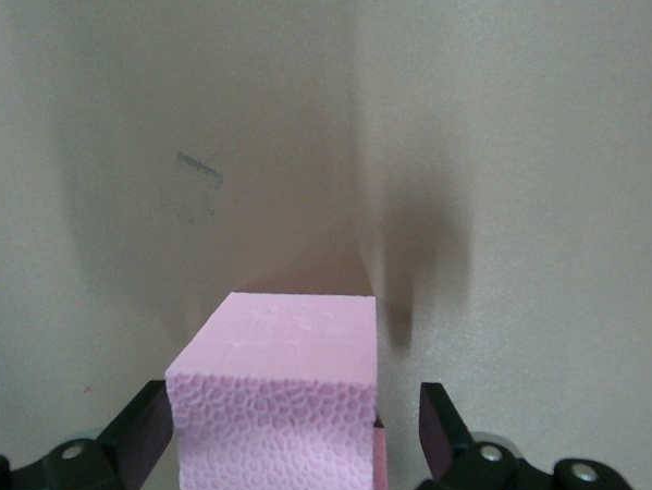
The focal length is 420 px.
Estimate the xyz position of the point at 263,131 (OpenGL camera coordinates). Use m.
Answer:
(-0.023, 0.042, -0.154)

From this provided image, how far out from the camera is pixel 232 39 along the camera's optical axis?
147mm

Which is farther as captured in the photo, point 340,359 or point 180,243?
point 180,243

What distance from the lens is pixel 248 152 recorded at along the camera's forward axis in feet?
0.52

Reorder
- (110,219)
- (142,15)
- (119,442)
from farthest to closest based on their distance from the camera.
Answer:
(110,219) → (142,15) → (119,442)

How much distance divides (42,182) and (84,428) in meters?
0.12

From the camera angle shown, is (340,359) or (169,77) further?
(169,77)

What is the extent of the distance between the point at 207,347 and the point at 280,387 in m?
0.03

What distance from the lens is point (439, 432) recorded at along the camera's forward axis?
12.5cm

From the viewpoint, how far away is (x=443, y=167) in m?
0.15

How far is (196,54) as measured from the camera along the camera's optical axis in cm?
15.0

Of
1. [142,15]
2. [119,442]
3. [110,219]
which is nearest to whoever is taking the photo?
[119,442]

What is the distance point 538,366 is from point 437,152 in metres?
0.09

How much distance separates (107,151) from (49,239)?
0.05m

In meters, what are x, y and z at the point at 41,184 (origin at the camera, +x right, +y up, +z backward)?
(-0.115, 0.024, -0.168)

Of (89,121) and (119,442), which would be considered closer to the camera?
(119,442)

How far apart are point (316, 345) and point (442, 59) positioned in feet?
0.34

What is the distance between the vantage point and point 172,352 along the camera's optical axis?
18.1cm

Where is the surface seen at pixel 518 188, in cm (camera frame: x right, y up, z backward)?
(6.9, 2.0, -15.1)

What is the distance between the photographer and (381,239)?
160mm

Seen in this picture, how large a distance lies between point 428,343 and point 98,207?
143mm

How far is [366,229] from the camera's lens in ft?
0.52

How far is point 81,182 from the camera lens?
6.54 inches
